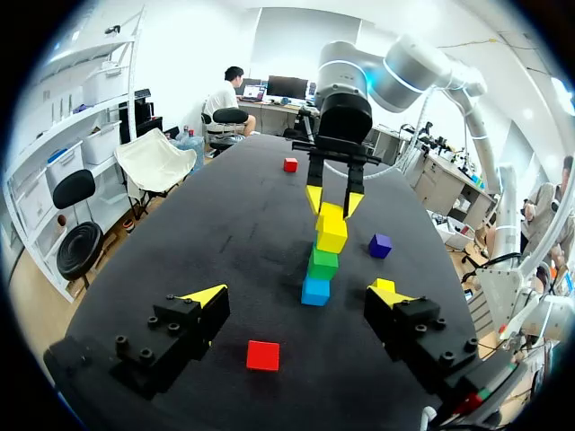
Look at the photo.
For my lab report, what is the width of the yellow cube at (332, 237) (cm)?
3.4cm

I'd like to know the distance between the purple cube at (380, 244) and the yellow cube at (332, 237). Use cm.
13.7cm

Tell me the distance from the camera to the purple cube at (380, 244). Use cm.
30.5cm

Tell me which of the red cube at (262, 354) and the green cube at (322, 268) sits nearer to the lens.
the red cube

